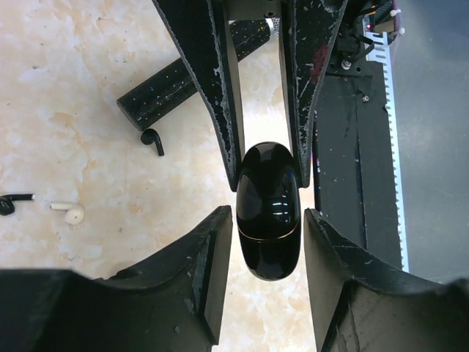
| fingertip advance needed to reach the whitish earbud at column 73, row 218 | 8.0cm |
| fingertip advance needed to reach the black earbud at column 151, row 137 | 16.3cm |
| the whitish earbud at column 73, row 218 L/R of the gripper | left |
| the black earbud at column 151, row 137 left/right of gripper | left |
